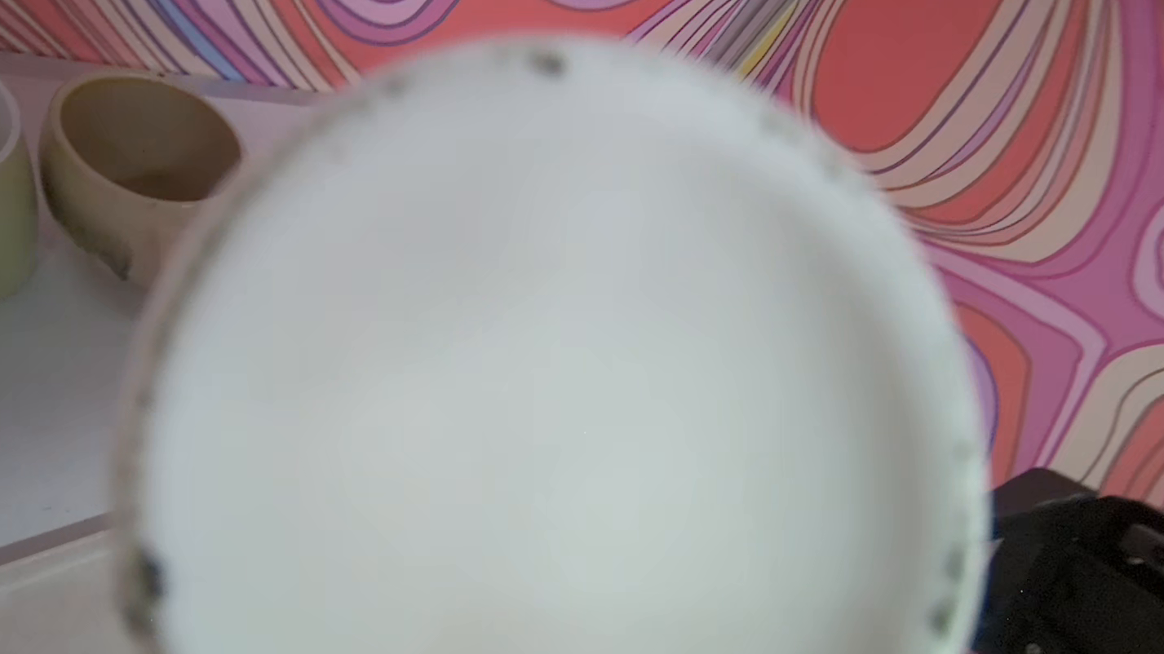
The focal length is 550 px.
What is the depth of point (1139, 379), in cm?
50.4
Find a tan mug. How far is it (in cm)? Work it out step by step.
Pixel: (139, 152)
Opposite edges: (69, 234), (178, 86)
Size in the image = √((178 - 69)² + (234 - 86)²) = 184 px
Actual size ≈ 9.9 cm
Depth = focal length × actual size / size in the image = 550 × 9.9 / 184 = 29.6 cm
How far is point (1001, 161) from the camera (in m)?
0.543
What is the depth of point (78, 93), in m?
0.281
